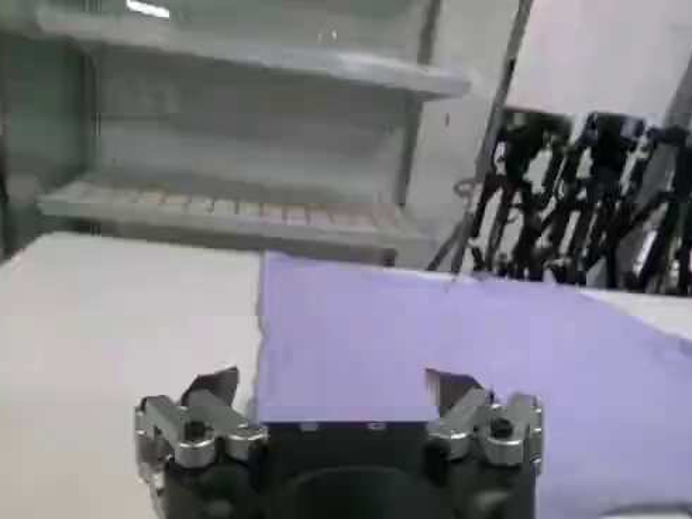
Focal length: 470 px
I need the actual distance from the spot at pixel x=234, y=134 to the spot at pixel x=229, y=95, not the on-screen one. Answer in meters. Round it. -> ~0.11 meters
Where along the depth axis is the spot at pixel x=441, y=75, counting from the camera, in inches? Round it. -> ~40 inches
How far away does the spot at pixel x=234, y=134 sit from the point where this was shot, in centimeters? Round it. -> ~132 centimeters
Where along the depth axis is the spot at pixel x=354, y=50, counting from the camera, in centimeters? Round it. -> ~133 centimeters
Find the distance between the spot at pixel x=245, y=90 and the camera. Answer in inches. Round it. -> ~51 inches
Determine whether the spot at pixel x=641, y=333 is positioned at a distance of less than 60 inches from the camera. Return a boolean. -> true
